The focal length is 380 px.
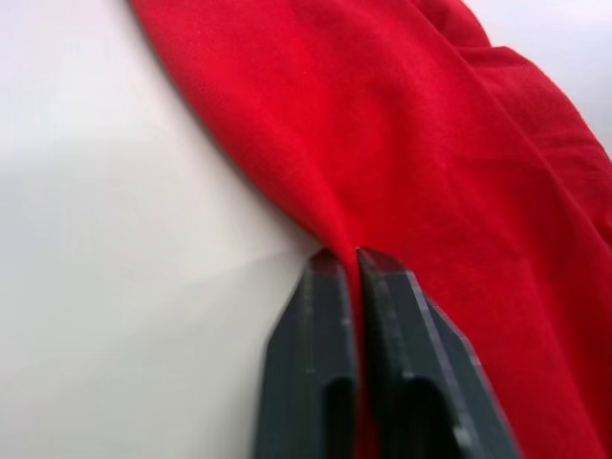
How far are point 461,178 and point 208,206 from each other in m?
0.07

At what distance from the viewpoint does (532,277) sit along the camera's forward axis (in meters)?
0.10

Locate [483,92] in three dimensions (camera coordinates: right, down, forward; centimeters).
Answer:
(6.4, -4.9, 13.4)

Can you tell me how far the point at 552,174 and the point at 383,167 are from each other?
5.4cm

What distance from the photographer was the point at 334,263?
0.255 feet

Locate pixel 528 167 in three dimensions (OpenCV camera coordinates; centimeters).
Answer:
(7.0, -1.9, 11.8)

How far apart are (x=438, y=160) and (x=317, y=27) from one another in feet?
0.25

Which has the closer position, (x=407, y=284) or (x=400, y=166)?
(x=407, y=284)

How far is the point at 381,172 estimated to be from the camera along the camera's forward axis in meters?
0.11

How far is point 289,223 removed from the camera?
9.7 centimetres

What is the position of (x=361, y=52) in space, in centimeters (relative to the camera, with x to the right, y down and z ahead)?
(2.1, -6.6, 13.9)

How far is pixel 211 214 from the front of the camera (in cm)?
10.2

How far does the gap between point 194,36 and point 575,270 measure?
13.7 cm

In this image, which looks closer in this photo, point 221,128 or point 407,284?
point 407,284

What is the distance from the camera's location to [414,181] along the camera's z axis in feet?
0.35

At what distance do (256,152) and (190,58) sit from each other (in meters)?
0.04

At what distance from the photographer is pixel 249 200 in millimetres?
107

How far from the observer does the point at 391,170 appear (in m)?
0.11

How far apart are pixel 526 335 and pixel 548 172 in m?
0.06

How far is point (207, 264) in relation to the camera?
0.10 m
